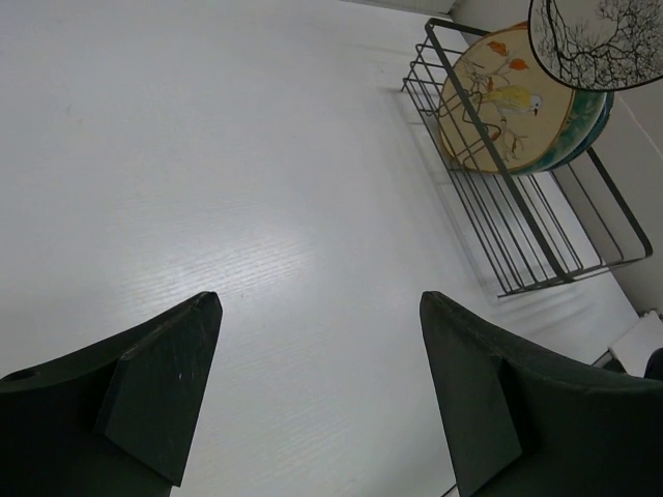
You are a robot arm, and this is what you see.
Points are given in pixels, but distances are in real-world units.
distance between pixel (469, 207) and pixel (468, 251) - 7.9 centimeters
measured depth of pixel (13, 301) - 29.7 centimeters
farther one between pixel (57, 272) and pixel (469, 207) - Pixel (469, 207)
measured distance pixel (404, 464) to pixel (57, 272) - 34.9 centimeters
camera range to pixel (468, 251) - 56.0 centimeters
